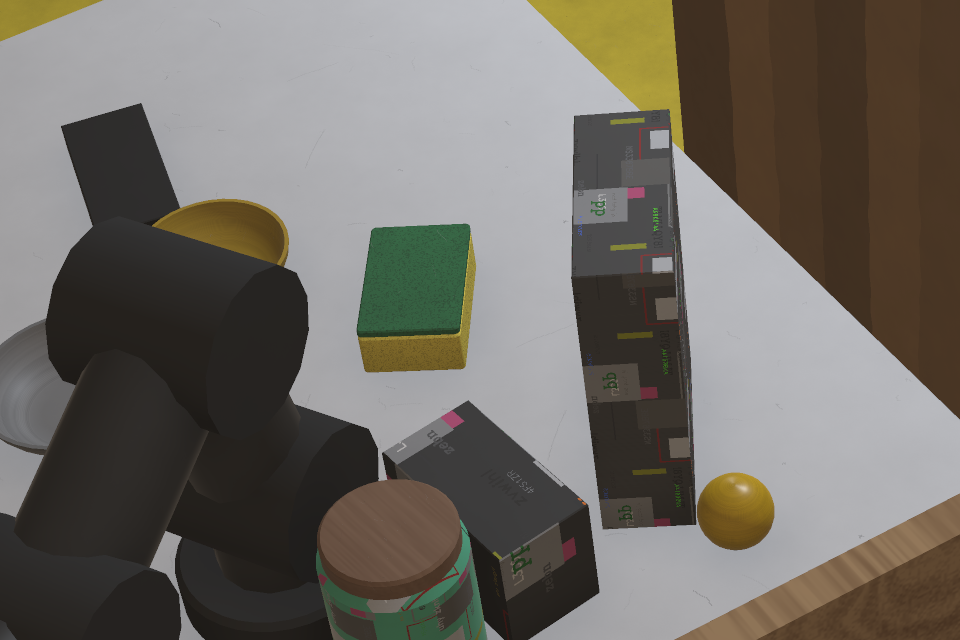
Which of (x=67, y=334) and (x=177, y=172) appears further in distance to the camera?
(x=177, y=172)

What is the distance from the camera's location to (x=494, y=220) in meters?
1.84

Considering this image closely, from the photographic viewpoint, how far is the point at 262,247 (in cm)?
183.2

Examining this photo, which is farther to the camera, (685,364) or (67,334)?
(685,364)

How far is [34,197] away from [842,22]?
685mm

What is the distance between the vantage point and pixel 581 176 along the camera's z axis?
153.0cm

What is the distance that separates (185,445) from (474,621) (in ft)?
0.70

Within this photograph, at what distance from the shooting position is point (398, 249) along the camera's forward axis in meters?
1.77

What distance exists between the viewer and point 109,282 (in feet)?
4.55

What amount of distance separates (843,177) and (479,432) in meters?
0.77

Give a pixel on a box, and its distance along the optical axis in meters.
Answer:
(506, 519), 1.517 meters

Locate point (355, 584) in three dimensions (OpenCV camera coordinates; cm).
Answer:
(-6.9, 14.7, 142.7)

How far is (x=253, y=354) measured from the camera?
54.80 inches

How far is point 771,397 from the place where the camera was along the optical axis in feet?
5.50

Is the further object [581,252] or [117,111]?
[117,111]

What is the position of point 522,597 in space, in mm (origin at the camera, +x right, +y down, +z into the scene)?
(25, 165, 1526)

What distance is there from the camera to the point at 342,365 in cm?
174.8

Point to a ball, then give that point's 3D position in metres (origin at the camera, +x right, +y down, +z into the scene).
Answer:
[735,511], at (0.154, 0.116, 1.553)

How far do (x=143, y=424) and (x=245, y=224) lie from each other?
49.2 centimetres
